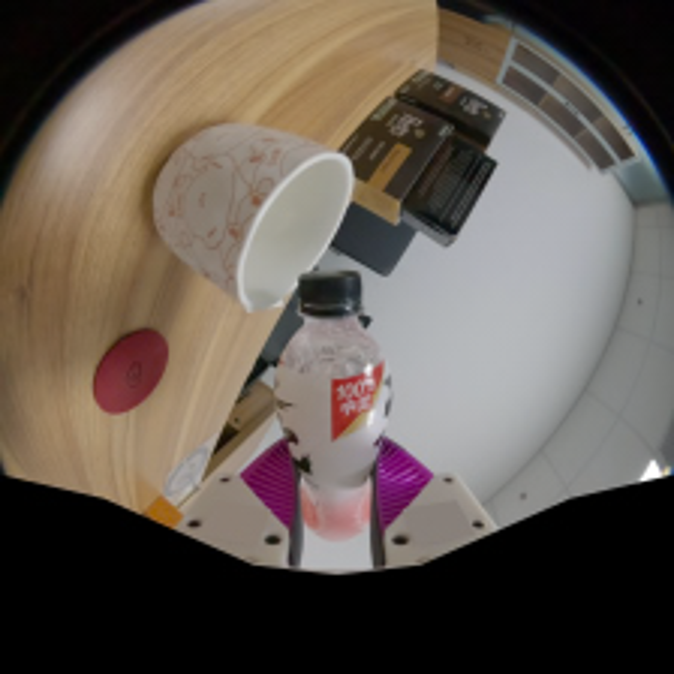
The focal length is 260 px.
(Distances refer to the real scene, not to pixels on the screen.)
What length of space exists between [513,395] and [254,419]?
158.9 centimetres

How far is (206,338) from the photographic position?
269 mm

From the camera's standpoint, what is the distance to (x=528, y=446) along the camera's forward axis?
1.495m

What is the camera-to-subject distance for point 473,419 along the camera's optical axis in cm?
152.8

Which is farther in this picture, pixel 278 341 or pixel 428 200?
pixel 278 341

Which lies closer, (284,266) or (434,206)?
(284,266)

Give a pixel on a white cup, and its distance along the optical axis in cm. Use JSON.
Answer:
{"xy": [245, 206], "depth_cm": 7.9}

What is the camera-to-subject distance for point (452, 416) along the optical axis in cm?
155.0

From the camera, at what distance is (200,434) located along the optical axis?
16.15 inches

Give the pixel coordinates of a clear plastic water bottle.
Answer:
[335, 386]

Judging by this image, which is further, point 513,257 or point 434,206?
point 513,257

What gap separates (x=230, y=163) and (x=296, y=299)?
930mm

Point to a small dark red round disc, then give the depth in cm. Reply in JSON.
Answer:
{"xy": [124, 374], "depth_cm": 15.9}

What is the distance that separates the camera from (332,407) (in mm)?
92

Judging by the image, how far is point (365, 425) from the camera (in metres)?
0.097

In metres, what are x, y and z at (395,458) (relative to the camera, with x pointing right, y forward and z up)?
(0.028, 0.114, -0.059)

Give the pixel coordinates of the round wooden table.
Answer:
(121, 151)

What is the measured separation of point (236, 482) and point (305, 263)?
13.1cm

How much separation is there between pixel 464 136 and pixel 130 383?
1.558 feet

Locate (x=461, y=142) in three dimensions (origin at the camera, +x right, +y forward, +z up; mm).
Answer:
(153, 228, 238)

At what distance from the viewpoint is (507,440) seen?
4.971 ft
